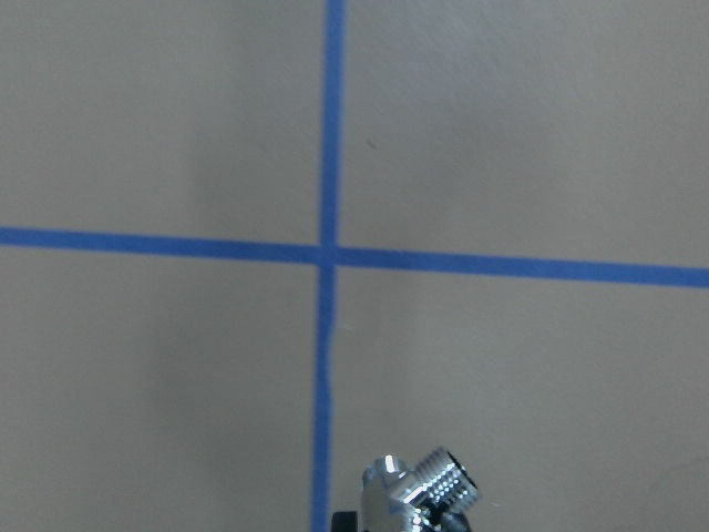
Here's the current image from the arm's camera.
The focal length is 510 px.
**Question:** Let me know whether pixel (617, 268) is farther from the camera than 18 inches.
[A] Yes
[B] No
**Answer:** B

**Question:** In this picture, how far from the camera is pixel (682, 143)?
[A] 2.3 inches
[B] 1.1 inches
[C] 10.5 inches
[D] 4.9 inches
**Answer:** C

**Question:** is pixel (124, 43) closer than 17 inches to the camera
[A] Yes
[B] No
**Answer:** A

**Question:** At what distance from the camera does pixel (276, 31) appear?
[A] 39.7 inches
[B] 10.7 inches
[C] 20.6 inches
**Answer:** B

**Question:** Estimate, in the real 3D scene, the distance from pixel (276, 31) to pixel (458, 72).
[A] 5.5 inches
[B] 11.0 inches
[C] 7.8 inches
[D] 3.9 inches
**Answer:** D

